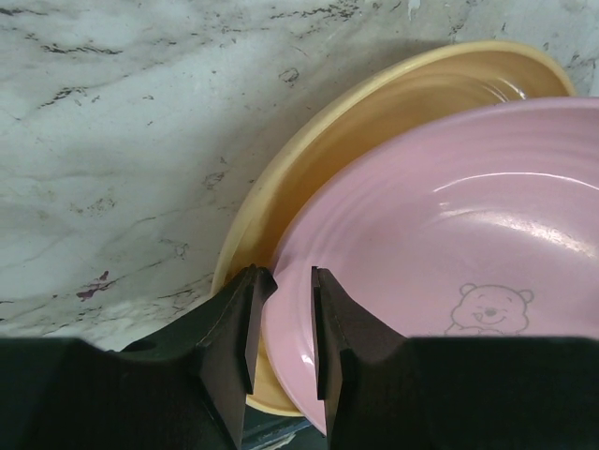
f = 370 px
The separation between the fingertips and the yellow plate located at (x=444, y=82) measures 10 centimetres.
